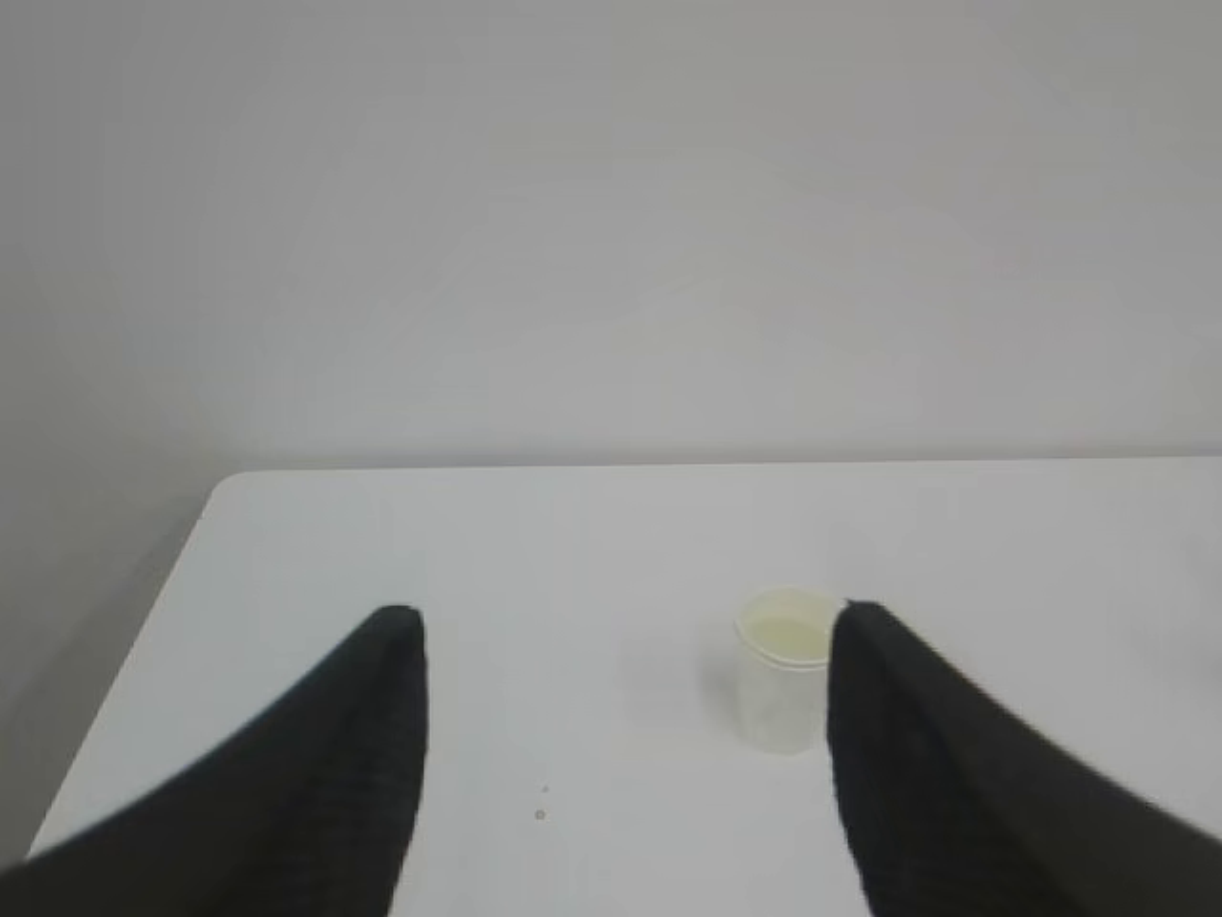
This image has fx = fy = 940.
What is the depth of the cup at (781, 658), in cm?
59.2
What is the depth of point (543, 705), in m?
0.630
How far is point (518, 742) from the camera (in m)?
0.604
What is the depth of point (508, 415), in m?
0.874
